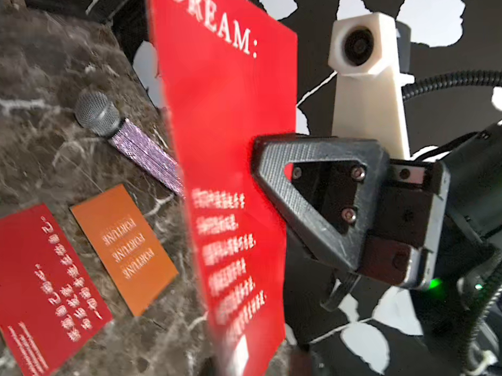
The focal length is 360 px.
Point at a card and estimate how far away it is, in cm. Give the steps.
Location: (48, 307)
Edges: (0, 219), (72, 354)
Span in the image = sqrt((72 - 0)^2 + (354 - 219)^2) = 153 px
Real span ≈ 13.9 cm
Distance = focal length * real span / span in the image = 360 * 13.9 / 153 = 32.7 cm
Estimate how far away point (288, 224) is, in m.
0.162
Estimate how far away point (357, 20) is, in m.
0.194
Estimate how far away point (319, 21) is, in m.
0.626
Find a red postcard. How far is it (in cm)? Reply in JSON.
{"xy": [226, 51], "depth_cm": 12.6}
